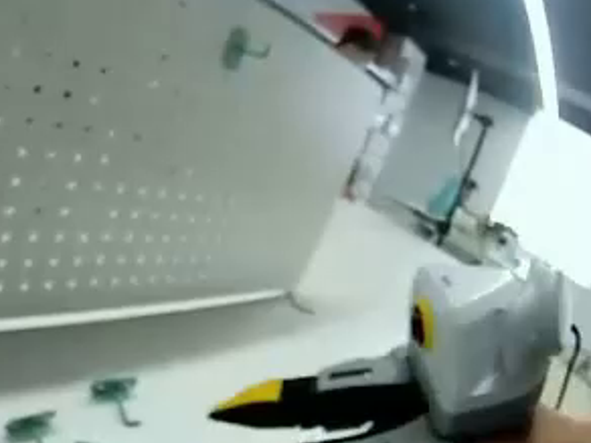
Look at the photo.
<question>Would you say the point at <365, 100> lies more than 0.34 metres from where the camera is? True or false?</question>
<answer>true</answer>
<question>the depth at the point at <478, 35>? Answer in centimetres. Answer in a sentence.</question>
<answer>The point at <478, 35> lies at roughly 414.9 centimetres from the camera.</answer>
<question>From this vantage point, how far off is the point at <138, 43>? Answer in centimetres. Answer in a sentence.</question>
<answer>The point at <138, 43> is at a depth of 32.0 centimetres.</answer>
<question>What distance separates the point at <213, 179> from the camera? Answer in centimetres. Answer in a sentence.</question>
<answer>The camera sees the point at <213, 179> at a depth of 46.2 centimetres.</answer>
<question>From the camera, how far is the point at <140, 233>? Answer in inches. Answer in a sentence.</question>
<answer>In camera coordinates, the point at <140, 233> has a depth of 16.4 inches.</answer>
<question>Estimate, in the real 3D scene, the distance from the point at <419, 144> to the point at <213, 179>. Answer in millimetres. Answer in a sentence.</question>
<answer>A string stretched from the point at <419, 144> to the point at <213, 179> would measure 5213 millimetres.</answer>
